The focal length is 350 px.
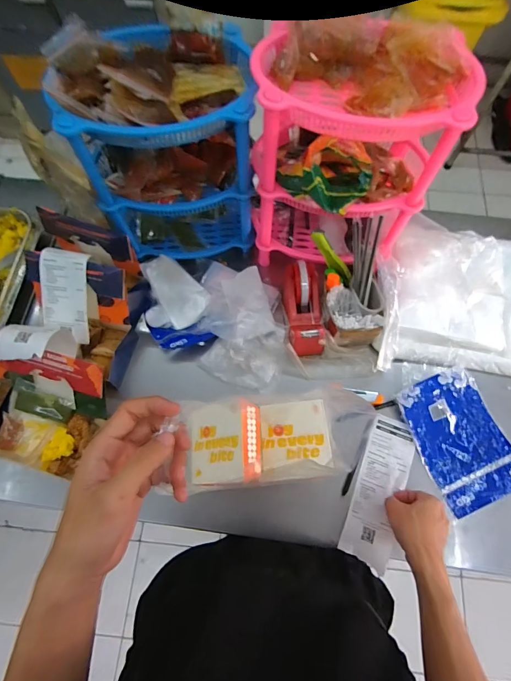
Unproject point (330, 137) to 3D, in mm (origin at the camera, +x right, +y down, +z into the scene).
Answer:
(95, -257, 443)

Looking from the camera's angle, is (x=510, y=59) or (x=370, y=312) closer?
(x=370, y=312)

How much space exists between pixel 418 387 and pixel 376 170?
14.93 inches

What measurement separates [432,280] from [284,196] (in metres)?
0.32

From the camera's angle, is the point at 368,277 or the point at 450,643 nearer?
the point at 450,643

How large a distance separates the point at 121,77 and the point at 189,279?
318mm

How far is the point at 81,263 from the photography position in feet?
1.84

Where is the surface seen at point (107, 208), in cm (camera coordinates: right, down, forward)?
(-23.8, -21.1, 55.9)

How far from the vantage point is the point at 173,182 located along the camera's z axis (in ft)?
1.94

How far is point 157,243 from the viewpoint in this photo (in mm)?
745

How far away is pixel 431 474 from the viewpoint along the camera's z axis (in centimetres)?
58.9

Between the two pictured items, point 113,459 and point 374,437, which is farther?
point 374,437

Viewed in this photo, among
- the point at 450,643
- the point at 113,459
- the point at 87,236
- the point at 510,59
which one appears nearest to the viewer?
the point at 113,459

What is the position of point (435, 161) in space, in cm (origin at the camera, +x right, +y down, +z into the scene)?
(23.7, -23.6, 46.2)

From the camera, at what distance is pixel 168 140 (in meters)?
0.47

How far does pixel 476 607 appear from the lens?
132.2 centimetres

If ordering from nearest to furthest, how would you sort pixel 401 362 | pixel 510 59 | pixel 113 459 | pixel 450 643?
pixel 113 459 < pixel 450 643 < pixel 401 362 < pixel 510 59

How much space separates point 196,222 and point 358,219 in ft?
1.20

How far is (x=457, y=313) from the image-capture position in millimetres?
637

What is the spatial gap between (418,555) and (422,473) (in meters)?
0.18

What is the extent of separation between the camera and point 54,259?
0.58 metres

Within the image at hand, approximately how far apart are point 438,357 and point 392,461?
0.686 ft

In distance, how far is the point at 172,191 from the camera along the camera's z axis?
597 mm
